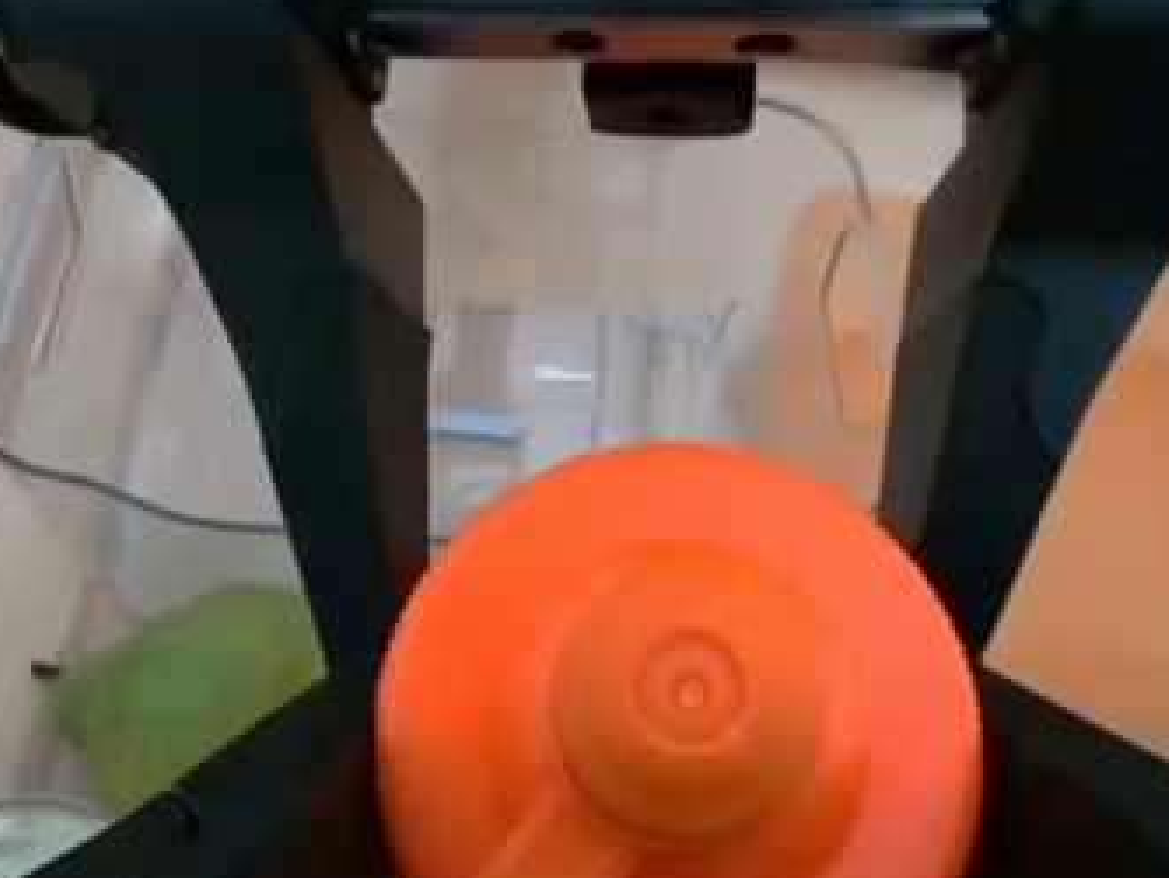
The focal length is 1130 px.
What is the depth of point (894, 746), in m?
0.082
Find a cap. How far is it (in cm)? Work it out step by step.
Location: (680, 704)
Endpoints: (383, 780), (978, 780)
Size in the image = 978 - 383 = 595 px
Real size ~ 4.4 cm
Depth = focal length * real size / size in the image = 1130 * 4.4 / 595 = 8.4 cm
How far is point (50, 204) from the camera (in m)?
0.335
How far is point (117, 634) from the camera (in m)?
0.362
